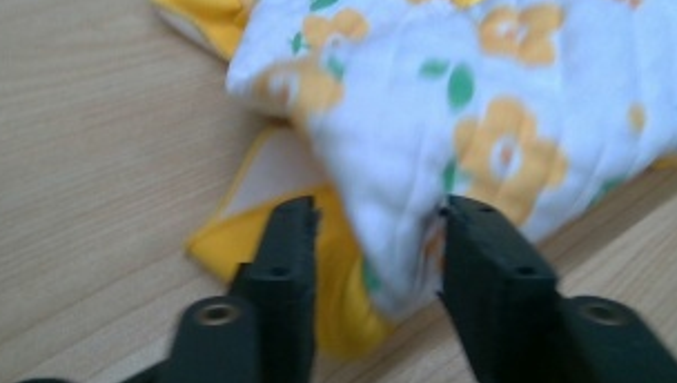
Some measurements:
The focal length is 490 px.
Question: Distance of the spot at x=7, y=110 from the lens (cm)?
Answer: Estimated at 16.5 cm.

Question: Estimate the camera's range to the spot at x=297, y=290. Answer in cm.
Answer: Maybe 7.3 cm.

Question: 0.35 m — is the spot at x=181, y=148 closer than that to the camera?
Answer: yes

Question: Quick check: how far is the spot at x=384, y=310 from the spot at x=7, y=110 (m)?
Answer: 0.147 m

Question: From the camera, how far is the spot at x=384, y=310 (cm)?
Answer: I'd estimate 10.8 cm.

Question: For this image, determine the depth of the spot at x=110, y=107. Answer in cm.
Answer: Approximately 17.0 cm.

